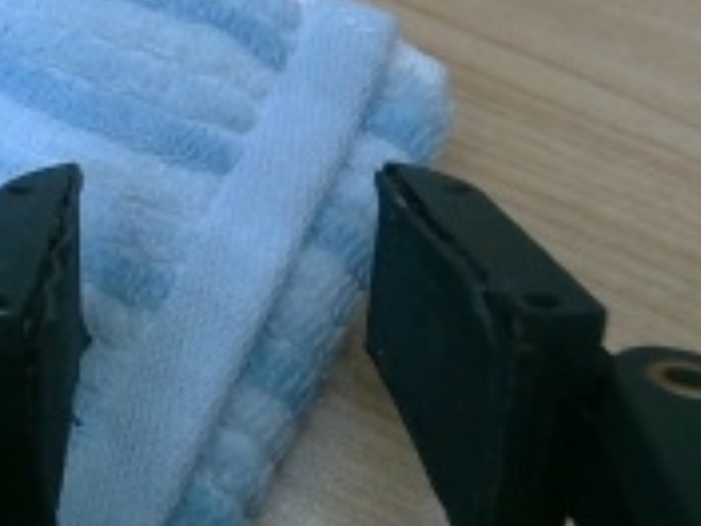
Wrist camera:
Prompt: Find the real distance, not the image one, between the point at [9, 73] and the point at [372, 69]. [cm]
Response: Approx. 5.0 cm.

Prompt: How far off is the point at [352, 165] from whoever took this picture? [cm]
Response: Approx. 11.4 cm.

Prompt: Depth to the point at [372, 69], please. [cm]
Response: Approx. 11.6 cm.

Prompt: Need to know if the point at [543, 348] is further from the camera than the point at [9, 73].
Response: Nope.

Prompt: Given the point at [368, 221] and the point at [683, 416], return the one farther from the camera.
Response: The point at [368, 221].

